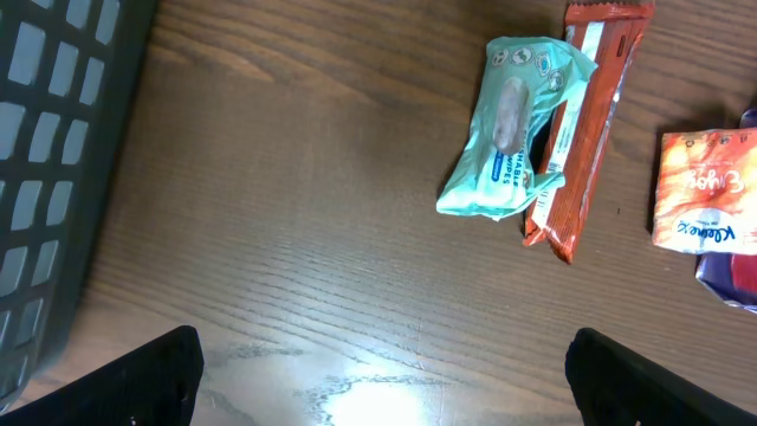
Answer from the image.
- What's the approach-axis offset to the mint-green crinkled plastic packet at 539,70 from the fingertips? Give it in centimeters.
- 16.4 cm
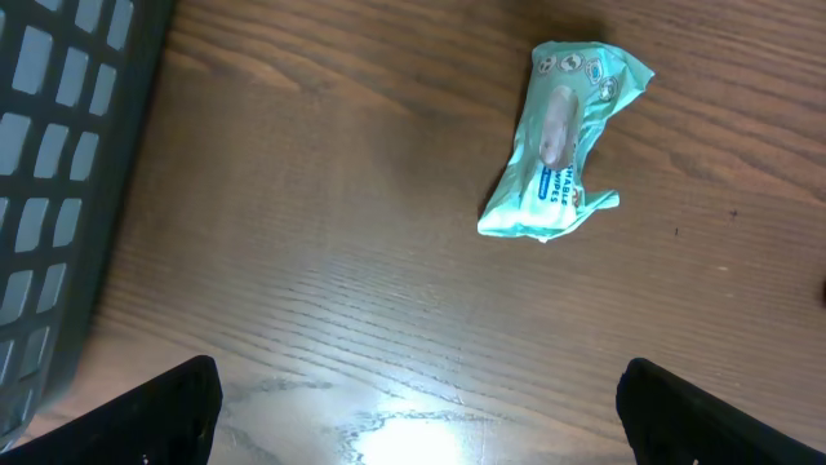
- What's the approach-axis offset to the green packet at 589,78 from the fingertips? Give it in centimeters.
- 16.6 cm
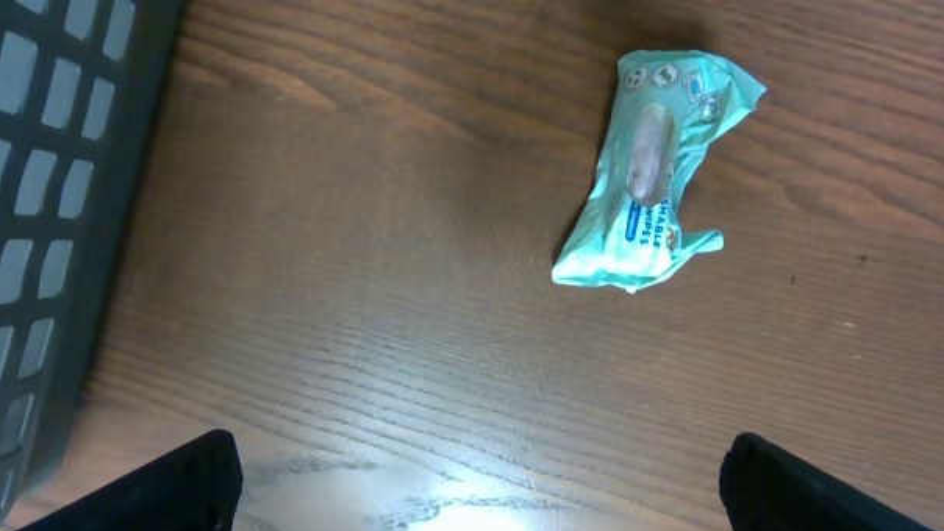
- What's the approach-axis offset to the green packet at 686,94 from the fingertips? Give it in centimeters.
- 16.6 cm
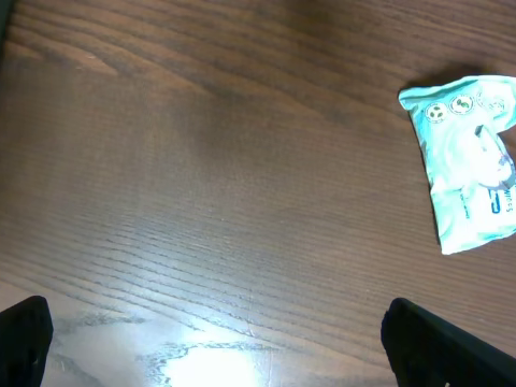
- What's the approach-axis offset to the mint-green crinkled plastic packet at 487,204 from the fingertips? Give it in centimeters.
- 16.0 cm
